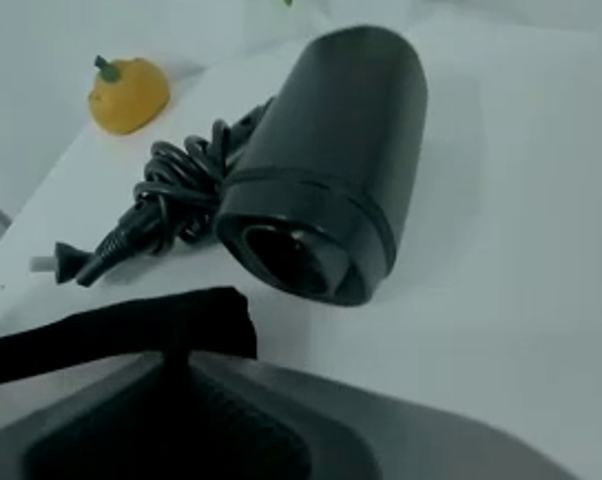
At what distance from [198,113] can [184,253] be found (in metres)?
0.173

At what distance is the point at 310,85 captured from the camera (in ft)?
0.443

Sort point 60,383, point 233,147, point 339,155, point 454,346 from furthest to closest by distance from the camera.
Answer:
point 233,147 > point 454,346 > point 339,155 > point 60,383

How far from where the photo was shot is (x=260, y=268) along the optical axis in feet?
0.492

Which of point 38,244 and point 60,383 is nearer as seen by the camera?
point 60,383

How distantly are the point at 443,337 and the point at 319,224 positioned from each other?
75 mm

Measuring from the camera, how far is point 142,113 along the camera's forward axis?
0.314m

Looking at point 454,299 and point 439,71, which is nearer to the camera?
point 454,299

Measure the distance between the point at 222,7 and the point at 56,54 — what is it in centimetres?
26.8

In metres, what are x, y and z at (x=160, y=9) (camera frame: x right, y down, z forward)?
(-0.142, -0.261, 0.296)

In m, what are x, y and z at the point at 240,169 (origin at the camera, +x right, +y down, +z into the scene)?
(-0.022, -0.027, 0.124)

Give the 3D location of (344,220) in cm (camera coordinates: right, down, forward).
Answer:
(1.3, -0.6, 10.9)

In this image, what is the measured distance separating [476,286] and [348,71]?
0.103m

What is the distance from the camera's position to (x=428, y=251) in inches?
6.33

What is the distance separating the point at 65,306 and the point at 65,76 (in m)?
0.384

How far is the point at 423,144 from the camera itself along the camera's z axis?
19.5 centimetres

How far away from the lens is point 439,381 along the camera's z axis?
0.130 meters

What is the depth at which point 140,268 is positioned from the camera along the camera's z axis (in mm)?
200

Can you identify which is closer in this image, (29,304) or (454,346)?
(454,346)

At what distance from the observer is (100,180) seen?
291 mm

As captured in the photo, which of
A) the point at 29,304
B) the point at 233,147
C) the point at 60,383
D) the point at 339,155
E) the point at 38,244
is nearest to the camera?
the point at 60,383

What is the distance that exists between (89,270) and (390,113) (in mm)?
183

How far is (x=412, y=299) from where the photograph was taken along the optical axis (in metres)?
0.151
